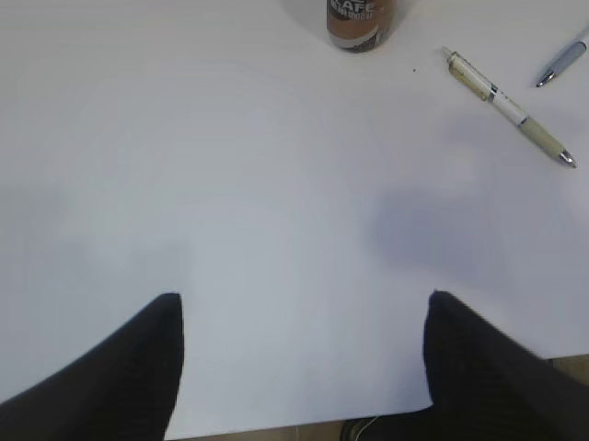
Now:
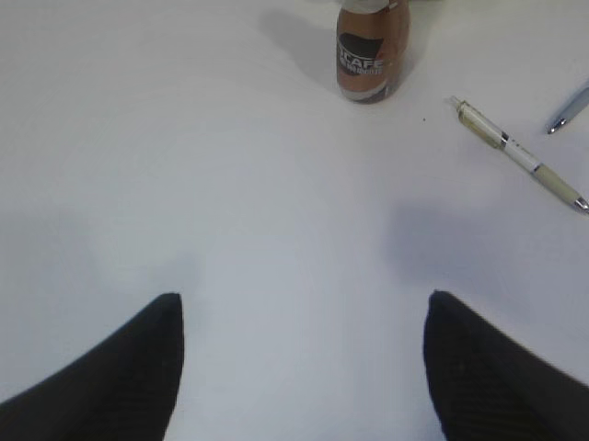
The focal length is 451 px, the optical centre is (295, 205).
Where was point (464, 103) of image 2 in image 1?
[455, 53]
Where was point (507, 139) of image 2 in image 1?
[496, 91]
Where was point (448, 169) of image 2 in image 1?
[436, 121]
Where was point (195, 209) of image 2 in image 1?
[179, 155]
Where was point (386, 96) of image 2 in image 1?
[377, 43]
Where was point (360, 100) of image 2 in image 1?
[350, 48]
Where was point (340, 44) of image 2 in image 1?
out of view
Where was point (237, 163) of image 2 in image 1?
[223, 111]
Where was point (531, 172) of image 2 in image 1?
[518, 125]
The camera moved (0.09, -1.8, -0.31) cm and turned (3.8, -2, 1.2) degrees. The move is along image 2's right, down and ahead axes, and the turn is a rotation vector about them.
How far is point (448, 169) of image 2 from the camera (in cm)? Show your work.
In image 1: (436, 121)
Lens distortion: small
With the camera's turn undone = (436, 121) rotated by (-3.8, 2, -1.2) degrees = (450, 148)
Disparity in y = 148 − 169 = -21 px
Pixels from centre = 148 − 205 = -57 px
Depth = (focal length × move down − pixels from centre × move ahead) ÷ disparity = (451 × (-1.8) − (-57) × (-0.31)) ÷ (-21) = (-811.8 − 17.67) ÷ (-21) = -829.47 ÷ (-21) = 39.5 cm
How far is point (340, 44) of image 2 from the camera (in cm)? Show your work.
In image 1: out of view, so can't triangulate
Depth ≈ 36.9 cm
